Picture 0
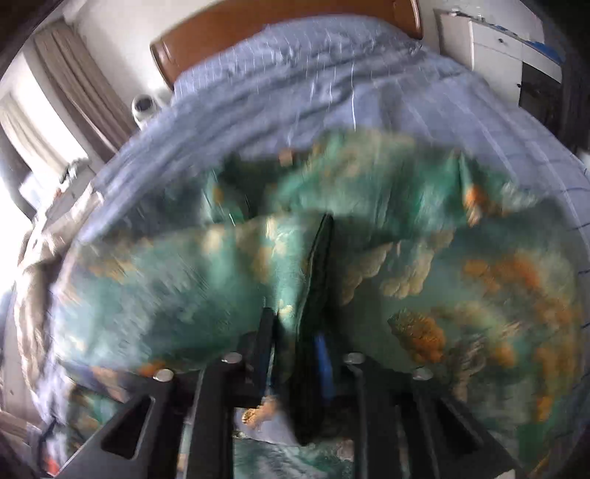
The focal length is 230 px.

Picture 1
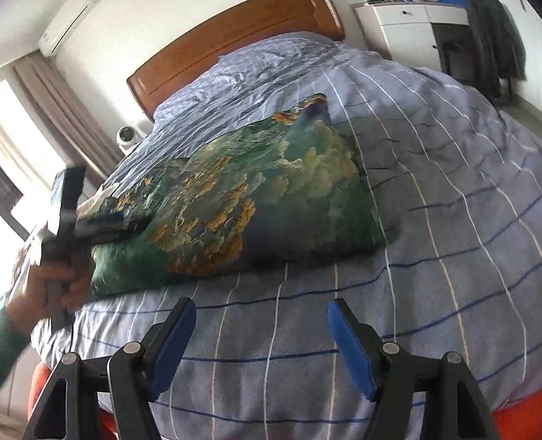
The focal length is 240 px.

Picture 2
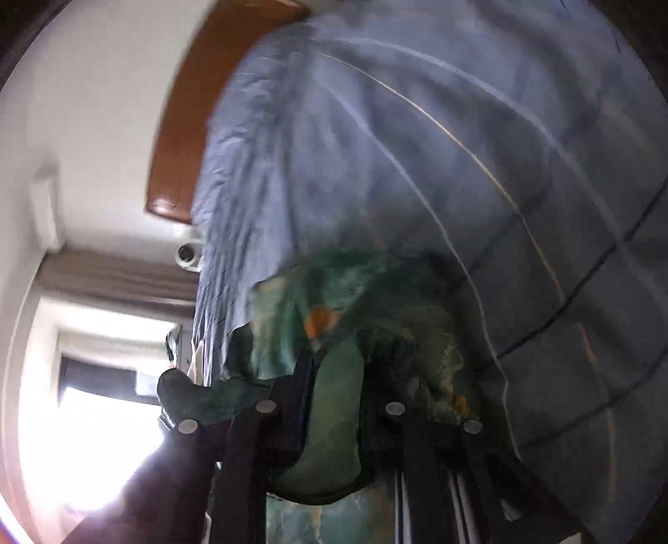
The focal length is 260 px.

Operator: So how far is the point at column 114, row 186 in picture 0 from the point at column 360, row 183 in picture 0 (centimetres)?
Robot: Around 60.2 centimetres.
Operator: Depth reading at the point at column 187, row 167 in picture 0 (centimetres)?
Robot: Maybe 32.9 centimetres.
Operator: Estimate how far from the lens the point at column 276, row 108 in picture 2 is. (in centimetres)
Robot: Looks like 66.6 centimetres.
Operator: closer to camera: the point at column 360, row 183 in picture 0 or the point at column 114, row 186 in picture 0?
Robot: The point at column 360, row 183 in picture 0 is closer to the camera.
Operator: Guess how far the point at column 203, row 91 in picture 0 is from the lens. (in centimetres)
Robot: I'd estimate 77.3 centimetres.
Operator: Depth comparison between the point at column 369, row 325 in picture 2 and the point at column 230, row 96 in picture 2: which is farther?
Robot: Looks like the point at column 230, row 96 in picture 2.
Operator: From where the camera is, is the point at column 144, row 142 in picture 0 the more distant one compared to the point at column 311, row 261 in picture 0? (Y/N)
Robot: Y
